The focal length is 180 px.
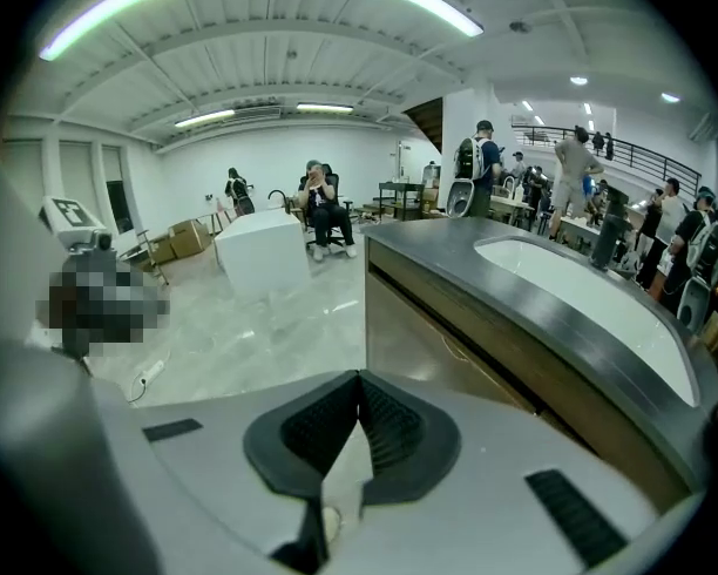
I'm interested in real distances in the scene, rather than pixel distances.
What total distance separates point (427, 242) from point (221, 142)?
5171mm

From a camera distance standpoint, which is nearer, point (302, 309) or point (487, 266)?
point (487, 266)

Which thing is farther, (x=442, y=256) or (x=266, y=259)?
(x=266, y=259)

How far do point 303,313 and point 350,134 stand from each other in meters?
4.901

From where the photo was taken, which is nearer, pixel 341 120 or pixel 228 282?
pixel 228 282

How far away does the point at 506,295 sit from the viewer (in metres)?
0.152

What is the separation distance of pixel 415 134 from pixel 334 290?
5.824 m

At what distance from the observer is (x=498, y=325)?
0.146m

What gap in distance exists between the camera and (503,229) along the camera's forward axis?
394mm

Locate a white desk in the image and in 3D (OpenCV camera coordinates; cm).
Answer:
[265,252], at (-82.1, -30.2, 144.5)

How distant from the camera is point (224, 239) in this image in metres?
1.254

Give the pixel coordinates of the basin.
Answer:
(587,299)

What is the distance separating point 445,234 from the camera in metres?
0.332

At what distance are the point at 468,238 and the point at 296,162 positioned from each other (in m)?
4.797

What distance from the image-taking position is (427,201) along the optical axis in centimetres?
344.9

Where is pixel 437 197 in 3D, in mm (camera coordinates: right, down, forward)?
(1620, -1867, 3266)

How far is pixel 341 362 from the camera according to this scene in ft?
3.100

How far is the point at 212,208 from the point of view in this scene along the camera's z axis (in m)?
3.269

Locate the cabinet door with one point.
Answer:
(452, 342)

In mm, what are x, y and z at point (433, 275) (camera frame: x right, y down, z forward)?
(95, -16, 216)
